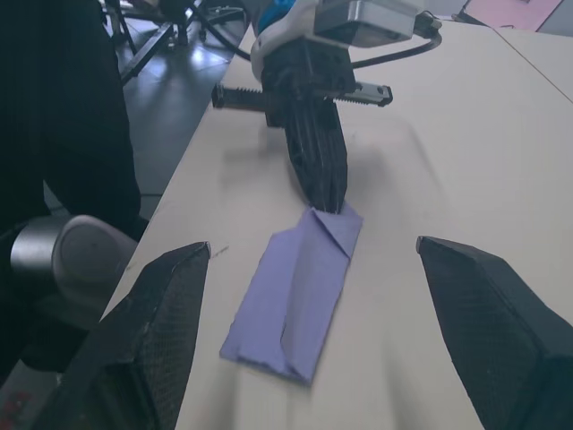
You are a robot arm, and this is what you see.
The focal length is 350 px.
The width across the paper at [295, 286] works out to 1.7 inches.
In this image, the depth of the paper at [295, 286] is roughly 6.8 inches.
